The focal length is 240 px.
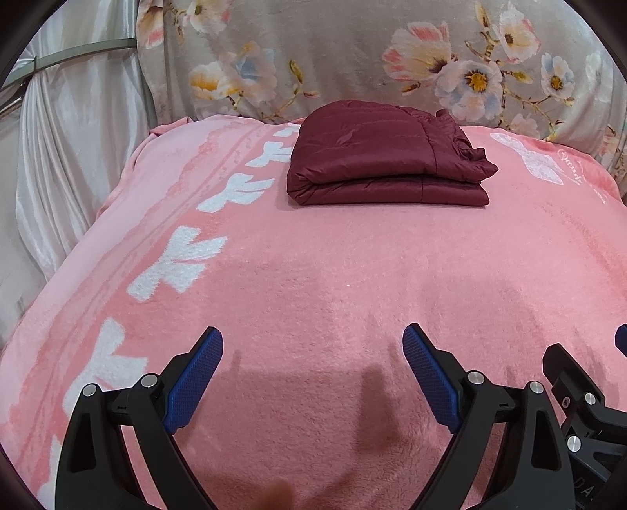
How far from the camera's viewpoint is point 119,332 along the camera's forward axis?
0.520 feet

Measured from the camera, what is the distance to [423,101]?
0.481m

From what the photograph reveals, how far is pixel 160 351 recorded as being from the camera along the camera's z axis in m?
0.147

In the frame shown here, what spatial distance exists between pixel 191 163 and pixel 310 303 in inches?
16.16

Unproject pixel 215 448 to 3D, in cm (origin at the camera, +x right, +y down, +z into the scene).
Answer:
(-5.6, 10.4, 9.8)

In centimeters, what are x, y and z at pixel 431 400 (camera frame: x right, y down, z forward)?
(4.5, 5.3, 7.5)

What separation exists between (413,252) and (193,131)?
1.846 feet

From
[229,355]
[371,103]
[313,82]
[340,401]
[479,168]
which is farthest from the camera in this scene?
[313,82]

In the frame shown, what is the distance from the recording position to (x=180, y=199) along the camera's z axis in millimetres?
347

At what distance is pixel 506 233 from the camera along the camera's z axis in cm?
20.1

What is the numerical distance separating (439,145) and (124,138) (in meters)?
0.711

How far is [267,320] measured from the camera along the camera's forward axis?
164 mm

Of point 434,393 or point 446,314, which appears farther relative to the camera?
point 446,314

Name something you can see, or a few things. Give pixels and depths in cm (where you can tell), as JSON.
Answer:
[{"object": "maroon quilted jacket", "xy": [386, 157], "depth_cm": 23.6}, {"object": "floral blanket", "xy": [353, 59], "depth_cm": 41.7}, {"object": "pink fleece blanket", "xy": [314, 267], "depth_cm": 19.8}, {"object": "pale satin curtain", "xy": [67, 157]}]

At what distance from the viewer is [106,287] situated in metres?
0.205

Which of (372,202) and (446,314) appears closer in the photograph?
(446,314)

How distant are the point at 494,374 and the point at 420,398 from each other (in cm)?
5.3

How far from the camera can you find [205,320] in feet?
0.549
